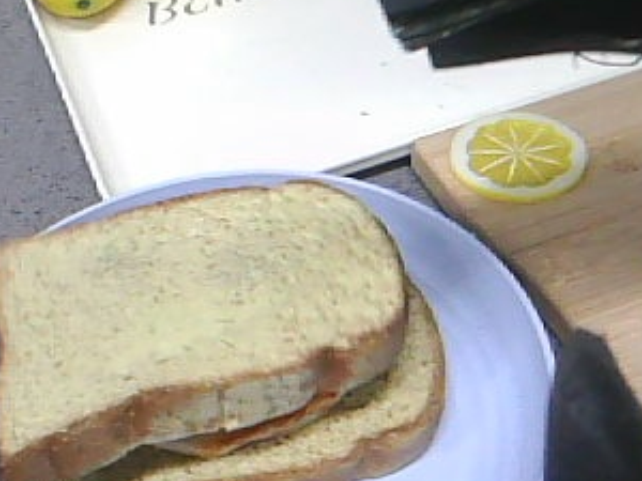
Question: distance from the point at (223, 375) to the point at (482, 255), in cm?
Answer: 12.1

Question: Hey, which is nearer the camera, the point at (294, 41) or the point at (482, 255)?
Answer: point at (482, 255)

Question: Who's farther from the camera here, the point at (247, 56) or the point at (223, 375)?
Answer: point at (247, 56)

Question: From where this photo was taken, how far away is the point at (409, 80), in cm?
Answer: 52.7

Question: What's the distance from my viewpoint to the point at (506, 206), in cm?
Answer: 43.1

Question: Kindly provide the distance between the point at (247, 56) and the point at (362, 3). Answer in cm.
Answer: 7.7

